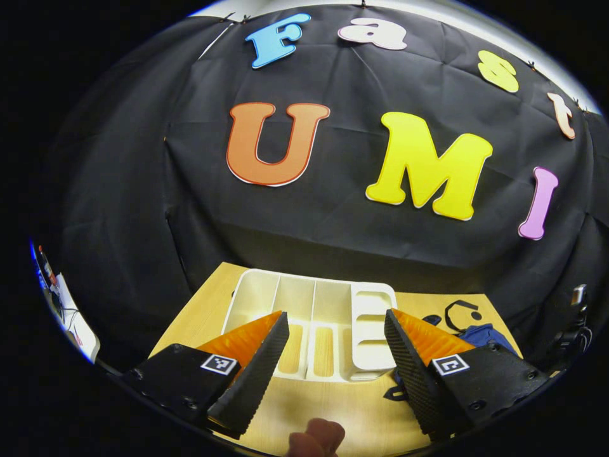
Operator: Estimate the distance between the camera and the point at (448, 195). Report lengths in centimeters. A rough figure will do.
Robot: Looking through the camera, the point at (448, 195) is about 42 cm away.
Operator: Estimate the distance between the camera and the point at (478, 278). Report lengths in centimeters. A rough figure will do.
Robot: Looking through the camera, the point at (478, 278) is about 49 cm away.
Operator: Estimate the distance between the camera and the point at (500, 218). Report lengths in centimeters. A rough figure will do.
Robot: Looking through the camera, the point at (500, 218) is about 38 cm away.
Operator: Estimate the distance between the camera and the point at (214, 323). Report lengths in centimeters. A rough figure will do.
Robot: Looking through the camera, the point at (214, 323) is about 42 cm away.
Operator: Estimate the distance between the camera and the point at (247, 358). Report lengths in centimeters. A rough figure will do.
Robot: Looking through the camera, the point at (247, 358) is about 8 cm away.
Operator: Estimate the distance between the camera and the point at (486, 141). Report lengths in centimeters. A rough figure will do.
Robot: Looking through the camera, the point at (486, 141) is about 31 cm away.
Operator: Let me know the depth of the point at (356, 311). Report lengths in centimeters. A rough figure will do.
Robot: Seen from the camera, the point at (356, 311) lies at a depth of 33 cm.
Operator: Straight-line distance, the point at (247, 358) to the point at (214, 323) (centimeters)? A rough figure will do.
Robot: distance from the point at (247, 358) to the point at (214, 323) is roughly 44 cm
